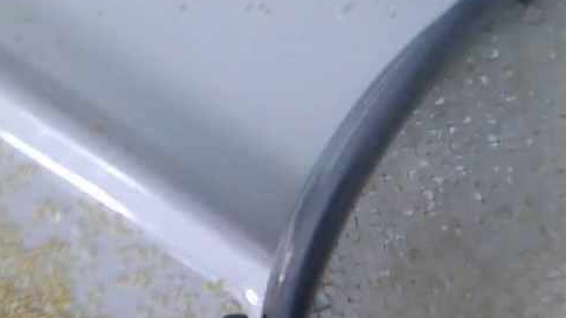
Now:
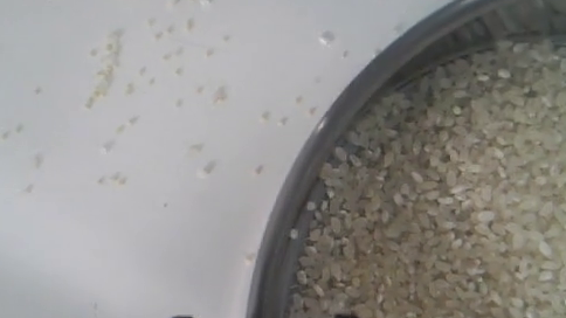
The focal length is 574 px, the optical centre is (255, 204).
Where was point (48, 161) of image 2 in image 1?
out of view
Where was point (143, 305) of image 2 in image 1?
[277, 131]
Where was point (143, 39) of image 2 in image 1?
out of view
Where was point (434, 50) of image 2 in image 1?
out of view
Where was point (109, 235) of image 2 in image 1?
[252, 62]
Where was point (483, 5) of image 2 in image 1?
out of view
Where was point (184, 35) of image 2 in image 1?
out of view
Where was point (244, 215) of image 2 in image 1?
[380, 59]
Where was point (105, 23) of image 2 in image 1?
out of view
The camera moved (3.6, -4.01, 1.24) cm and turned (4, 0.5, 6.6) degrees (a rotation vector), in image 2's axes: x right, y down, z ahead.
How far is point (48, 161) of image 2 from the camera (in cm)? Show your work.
Match in image 1: out of view, so can't triangulate
Estimated depth ≈ 17.0 cm
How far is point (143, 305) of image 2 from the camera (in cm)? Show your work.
Match in image 1: (277, 131)
Lens distortion: small
With the camera's turn undone = (277, 131) rotated by (-4, -0.5, -6.6) degrees = (266, 170)
Disparity in y = 170 − 305 = -135 px
Pixels from centre = 170 − 204 = -34 px
Depth = (focal length × move down − pixels from centre × move ahead) / disparity = (574 × (-4.01) − (-34) × 1.24) / (-135) = (-2301.74 − (-42.16)) / (-135) = -2259.58 / (-135) = 16.7 cm
